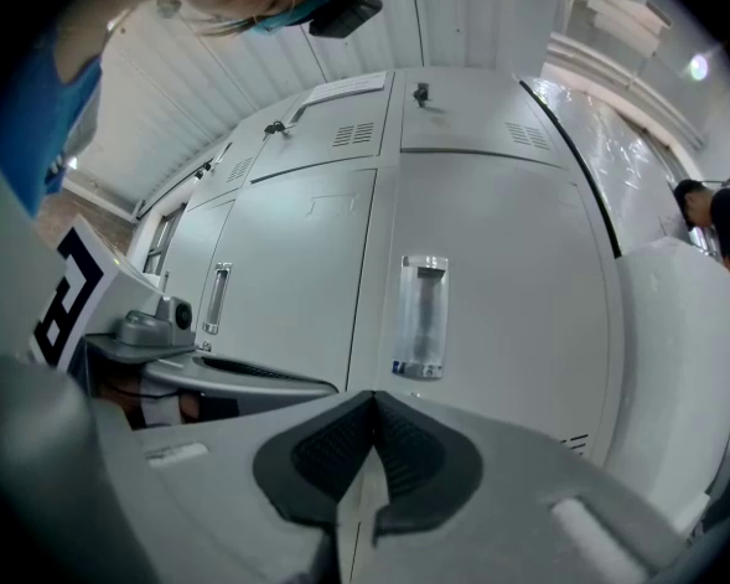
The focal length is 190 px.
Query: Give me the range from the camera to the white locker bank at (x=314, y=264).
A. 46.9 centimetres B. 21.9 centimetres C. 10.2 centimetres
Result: B. 21.9 centimetres
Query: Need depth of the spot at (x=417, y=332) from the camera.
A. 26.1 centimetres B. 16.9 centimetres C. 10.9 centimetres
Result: B. 16.9 centimetres
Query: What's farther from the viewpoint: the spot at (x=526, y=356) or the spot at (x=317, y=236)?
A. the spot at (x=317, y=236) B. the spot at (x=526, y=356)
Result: A. the spot at (x=317, y=236)
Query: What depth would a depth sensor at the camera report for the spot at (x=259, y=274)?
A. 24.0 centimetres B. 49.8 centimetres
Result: A. 24.0 centimetres
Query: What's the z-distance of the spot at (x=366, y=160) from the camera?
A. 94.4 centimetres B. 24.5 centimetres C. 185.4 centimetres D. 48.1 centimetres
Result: B. 24.5 centimetres
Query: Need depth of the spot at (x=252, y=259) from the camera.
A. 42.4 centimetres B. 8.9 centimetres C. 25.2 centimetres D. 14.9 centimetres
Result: C. 25.2 centimetres
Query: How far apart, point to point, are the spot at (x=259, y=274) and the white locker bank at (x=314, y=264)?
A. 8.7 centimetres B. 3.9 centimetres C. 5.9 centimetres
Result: A. 8.7 centimetres
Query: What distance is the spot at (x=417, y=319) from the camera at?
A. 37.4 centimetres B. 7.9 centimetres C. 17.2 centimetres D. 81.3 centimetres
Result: C. 17.2 centimetres
